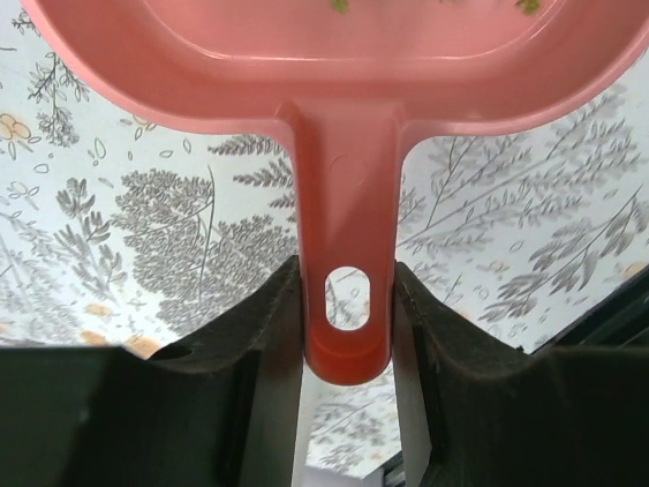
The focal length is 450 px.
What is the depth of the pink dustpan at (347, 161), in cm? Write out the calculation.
Actual size ≈ 10.6 cm
Opposite edges: (347, 14), (347, 383)
Size in pixels = 383 - 14 = 369 px
Distance from the camera = focal length * actual size / size in pixels = 450 * 10.6 / 369 = 12.9 cm
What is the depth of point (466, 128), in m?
0.104
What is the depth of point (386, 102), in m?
0.111
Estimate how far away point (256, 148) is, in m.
0.195
